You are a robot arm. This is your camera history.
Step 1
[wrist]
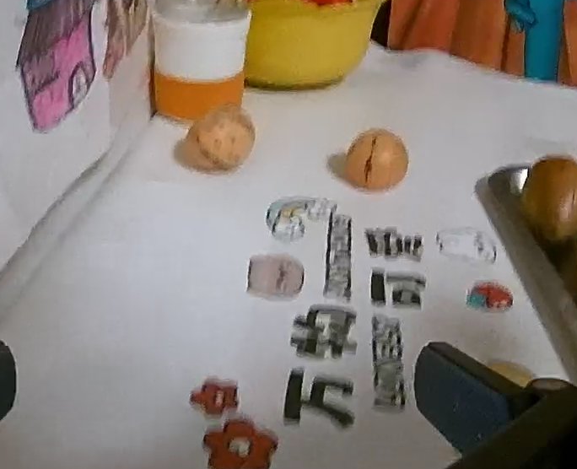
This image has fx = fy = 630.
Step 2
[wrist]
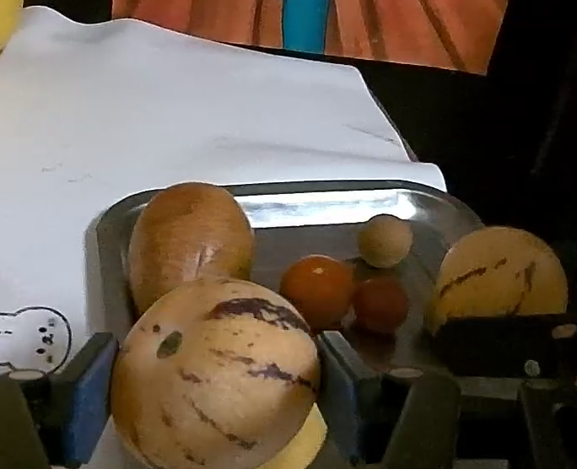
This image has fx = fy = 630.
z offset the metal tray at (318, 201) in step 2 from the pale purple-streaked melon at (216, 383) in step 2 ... 8.4 inches
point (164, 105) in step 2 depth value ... 17.5 inches
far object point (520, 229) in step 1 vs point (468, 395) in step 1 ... point (520, 229) in step 1
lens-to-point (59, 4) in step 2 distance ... 29.9 inches
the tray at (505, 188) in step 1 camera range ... 17.7 inches
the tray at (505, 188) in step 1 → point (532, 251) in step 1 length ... 3.1 inches
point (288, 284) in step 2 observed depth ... 10.5 inches
